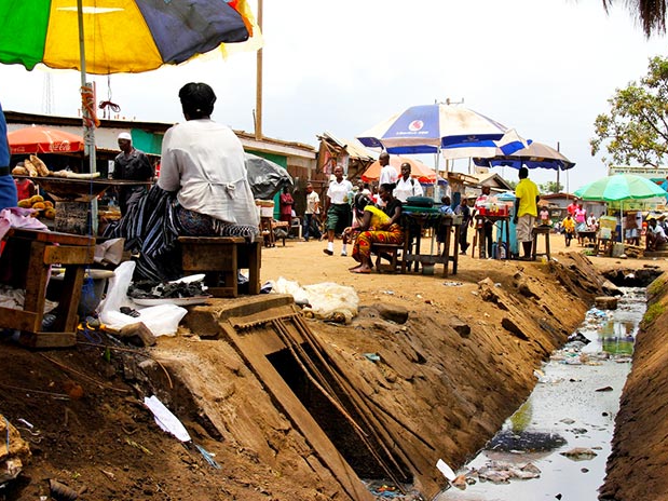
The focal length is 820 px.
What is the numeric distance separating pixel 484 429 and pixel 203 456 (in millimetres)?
4520

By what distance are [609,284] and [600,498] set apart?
13852 millimetres

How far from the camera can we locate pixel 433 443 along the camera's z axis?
273 inches

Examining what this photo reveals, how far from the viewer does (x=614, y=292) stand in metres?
19.0

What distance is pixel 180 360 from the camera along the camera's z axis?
15.7ft

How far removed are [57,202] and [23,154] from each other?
32.8ft

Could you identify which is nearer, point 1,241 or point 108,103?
point 1,241

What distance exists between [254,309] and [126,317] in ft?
3.64

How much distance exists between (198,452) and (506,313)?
8.38m

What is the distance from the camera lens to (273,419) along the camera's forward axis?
5.06 metres

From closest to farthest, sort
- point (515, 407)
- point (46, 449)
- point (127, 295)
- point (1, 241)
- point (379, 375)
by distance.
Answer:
1. point (46, 449)
2. point (1, 241)
3. point (127, 295)
4. point (379, 375)
5. point (515, 407)

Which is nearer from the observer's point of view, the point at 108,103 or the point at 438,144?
the point at 108,103

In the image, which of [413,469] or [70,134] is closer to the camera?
[413,469]

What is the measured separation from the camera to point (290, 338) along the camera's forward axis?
6156mm

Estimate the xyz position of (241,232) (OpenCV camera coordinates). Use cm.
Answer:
(-69, -13, 617)

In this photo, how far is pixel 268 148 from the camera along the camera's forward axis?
23.0 meters

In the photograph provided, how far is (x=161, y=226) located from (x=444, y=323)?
4383mm

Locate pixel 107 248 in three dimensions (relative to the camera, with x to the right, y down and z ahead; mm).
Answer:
(-1499, -11, 5467)

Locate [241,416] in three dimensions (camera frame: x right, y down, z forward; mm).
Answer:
(-546, 975, 4847)

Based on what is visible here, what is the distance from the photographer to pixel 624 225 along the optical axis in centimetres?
2653

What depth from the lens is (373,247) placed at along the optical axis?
41.0ft

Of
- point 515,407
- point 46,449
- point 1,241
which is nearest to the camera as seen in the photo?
point 46,449

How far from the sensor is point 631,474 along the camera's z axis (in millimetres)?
6204
